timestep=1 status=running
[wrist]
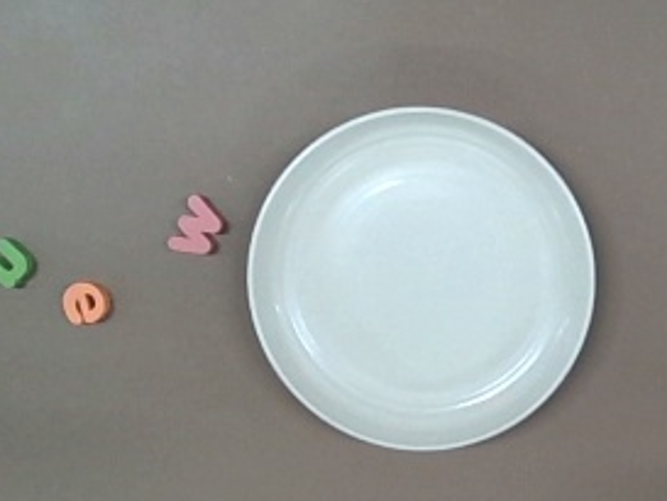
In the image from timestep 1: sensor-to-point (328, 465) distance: 593 mm
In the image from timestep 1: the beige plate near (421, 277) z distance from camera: 558 mm
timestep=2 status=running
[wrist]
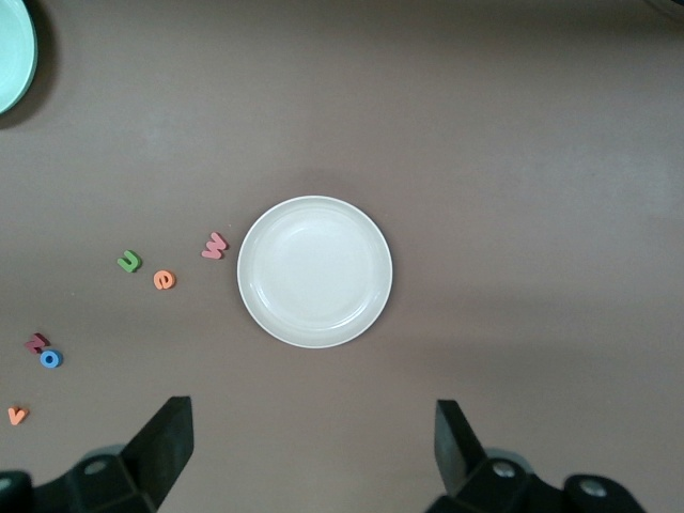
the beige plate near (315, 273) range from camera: 551 mm
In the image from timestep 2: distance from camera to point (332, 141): 537 mm
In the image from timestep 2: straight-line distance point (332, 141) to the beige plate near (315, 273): 173 mm
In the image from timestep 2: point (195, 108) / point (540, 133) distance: 448 mm
